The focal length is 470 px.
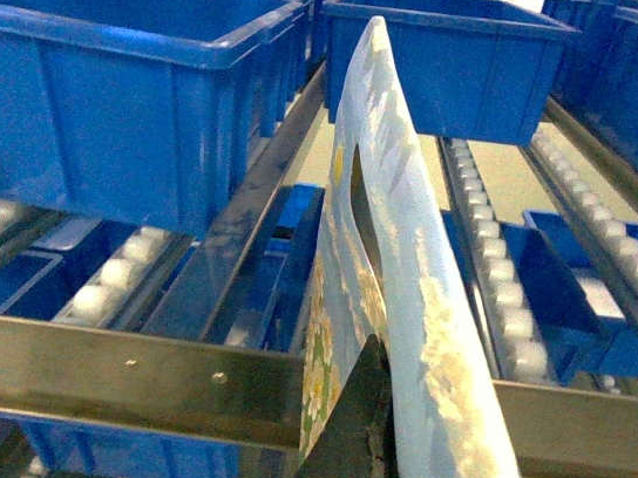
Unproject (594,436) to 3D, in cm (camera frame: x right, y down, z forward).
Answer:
(17.9, 12.9, 29.6)

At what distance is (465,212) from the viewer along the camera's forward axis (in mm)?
562

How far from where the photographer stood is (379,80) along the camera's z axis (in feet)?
0.351

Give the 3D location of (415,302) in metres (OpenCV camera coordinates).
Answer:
(0.015, 0.010, 0.074)

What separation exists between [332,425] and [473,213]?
1.662ft

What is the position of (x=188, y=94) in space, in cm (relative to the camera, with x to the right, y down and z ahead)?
(-10.0, -11.2, 37.0)

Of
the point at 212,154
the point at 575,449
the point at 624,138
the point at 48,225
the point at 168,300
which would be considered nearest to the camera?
the point at 575,449

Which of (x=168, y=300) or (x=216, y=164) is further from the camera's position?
(x=216, y=164)

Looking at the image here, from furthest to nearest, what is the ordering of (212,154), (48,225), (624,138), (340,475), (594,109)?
1. (594,109)
2. (624,138)
3. (48,225)
4. (212,154)
5. (340,475)

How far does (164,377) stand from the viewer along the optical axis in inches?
12.16

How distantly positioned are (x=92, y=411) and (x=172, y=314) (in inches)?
3.12

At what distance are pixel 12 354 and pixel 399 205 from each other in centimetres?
33.8

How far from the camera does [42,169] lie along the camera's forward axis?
0.430m

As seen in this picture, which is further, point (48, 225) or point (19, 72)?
point (48, 225)

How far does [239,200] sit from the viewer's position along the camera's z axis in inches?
18.45

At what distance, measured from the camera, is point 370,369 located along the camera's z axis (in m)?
0.081

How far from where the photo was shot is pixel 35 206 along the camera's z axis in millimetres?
489

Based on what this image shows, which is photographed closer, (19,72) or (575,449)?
(575,449)

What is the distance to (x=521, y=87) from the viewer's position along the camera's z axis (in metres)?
0.669

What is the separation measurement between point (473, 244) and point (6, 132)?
0.449 metres

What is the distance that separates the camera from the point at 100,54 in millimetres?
361

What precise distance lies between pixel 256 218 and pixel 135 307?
0.428 ft

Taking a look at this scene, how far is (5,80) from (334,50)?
0.423m
